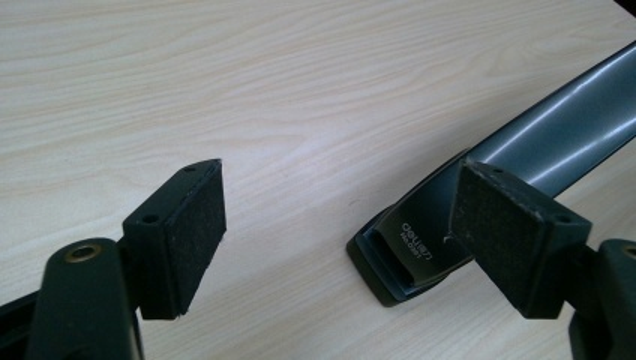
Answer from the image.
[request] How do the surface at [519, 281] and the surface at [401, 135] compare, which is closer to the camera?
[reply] surface at [519, 281]
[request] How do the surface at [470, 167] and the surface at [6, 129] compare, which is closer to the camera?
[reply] surface at [470, 167]
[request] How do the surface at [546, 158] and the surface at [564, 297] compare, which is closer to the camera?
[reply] surface at [564, 297]
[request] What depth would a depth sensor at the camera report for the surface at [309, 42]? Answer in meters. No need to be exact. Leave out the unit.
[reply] 0.29
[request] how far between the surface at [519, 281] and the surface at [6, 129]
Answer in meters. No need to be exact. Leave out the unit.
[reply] 0.27
